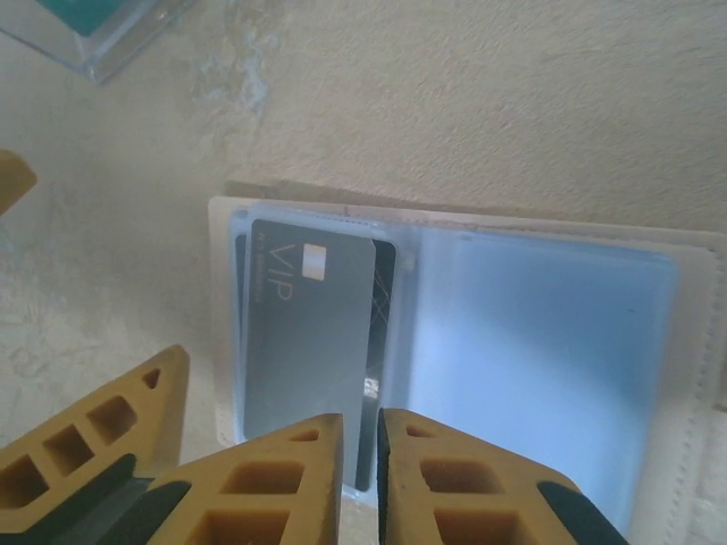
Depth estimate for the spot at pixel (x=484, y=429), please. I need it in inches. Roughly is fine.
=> 5 inches
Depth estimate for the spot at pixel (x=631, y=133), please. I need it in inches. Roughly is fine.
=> 4 inches
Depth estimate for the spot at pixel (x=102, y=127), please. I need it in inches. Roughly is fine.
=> 8 inches
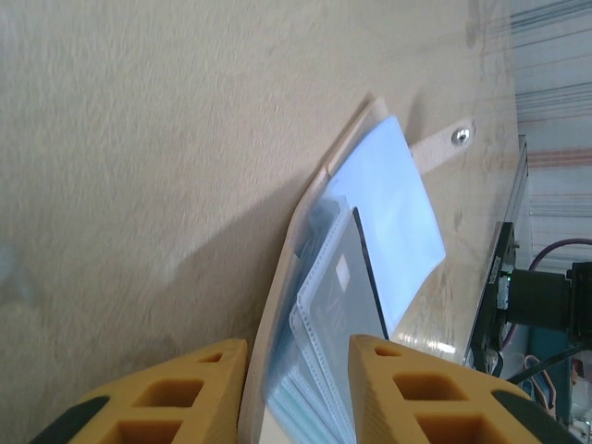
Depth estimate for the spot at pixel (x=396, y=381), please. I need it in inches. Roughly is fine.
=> 3 inches
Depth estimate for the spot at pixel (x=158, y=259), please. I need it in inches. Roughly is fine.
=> 4 inches
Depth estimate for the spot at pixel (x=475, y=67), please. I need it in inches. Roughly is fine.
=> 13 inches
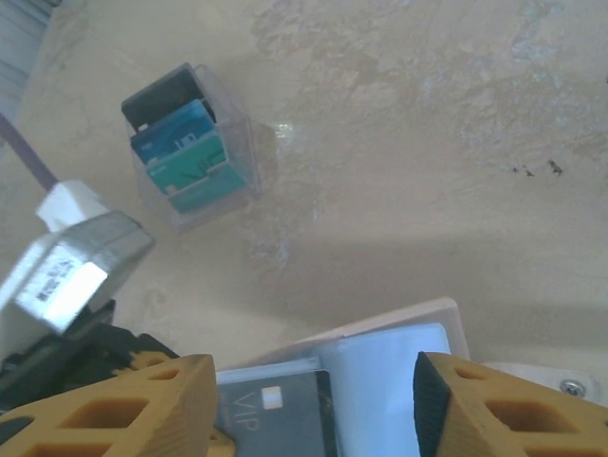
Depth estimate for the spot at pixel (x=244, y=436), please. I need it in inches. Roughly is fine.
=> 8 inches
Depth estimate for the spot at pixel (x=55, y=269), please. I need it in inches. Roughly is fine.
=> 6 inches
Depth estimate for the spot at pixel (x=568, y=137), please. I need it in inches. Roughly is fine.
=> 11 inches
